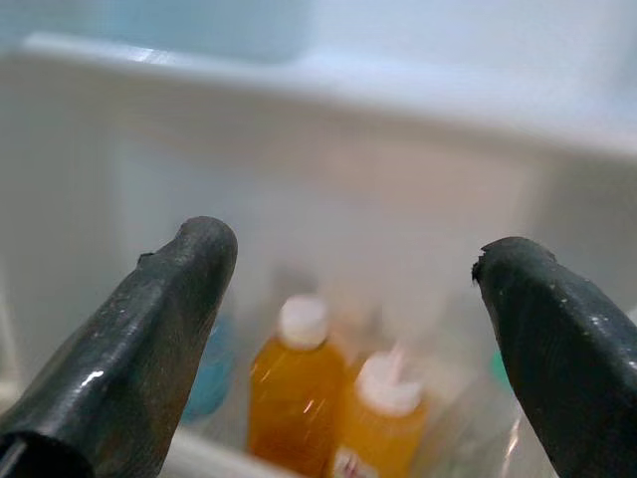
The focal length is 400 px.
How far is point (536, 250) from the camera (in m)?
0.09
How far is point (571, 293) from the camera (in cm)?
7.0
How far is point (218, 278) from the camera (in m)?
0.09
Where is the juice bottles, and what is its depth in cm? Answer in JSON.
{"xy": [294, 382], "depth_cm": 23.9}
